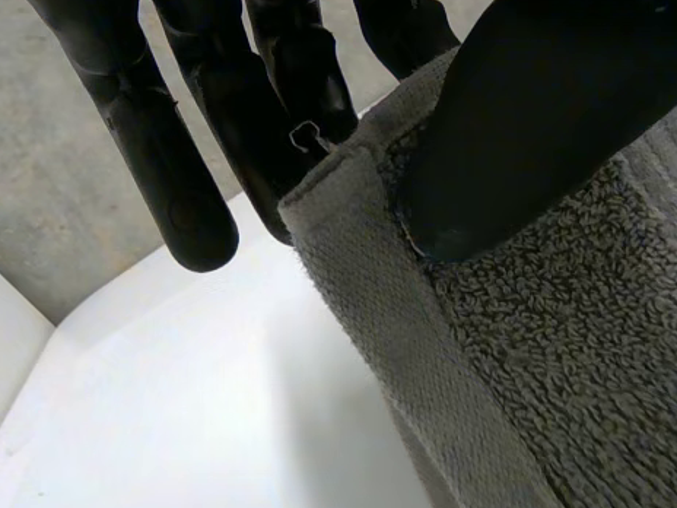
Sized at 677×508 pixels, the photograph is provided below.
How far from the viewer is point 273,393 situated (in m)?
0.242

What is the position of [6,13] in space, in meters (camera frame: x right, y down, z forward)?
(-0.273, -0.198, 0.480)

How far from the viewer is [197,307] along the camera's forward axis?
375mm

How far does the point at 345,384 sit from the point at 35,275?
0.450 metres

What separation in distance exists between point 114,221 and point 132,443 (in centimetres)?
32.4

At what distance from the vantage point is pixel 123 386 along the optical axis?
0.340m

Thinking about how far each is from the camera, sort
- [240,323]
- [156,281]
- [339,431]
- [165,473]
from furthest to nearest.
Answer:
[156,281], [240,323], [165,473], [339,431]

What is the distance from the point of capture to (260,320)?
0.306 metres

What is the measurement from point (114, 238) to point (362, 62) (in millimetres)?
292

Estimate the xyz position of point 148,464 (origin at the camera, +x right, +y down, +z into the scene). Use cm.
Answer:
(-8.3, 9.2, 25.4)

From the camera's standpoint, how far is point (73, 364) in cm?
43.0

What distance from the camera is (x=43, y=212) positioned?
21.32 inches

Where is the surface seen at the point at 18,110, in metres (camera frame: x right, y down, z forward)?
(-0.278, -0.125, 0.507)

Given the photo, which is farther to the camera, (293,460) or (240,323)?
(240,323)

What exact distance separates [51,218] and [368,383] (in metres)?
0.441

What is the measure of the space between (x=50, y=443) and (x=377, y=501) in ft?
0.816

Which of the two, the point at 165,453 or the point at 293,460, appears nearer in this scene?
the point at 293,460

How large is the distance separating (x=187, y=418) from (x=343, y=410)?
0.094 meters

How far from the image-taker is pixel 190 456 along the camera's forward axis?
0.240 meters

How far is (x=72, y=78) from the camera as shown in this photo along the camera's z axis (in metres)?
0.506

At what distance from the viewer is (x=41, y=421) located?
0.375 meters

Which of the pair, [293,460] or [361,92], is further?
[361,92]

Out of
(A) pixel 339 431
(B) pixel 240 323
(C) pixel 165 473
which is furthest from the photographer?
(B) pixel 240 323
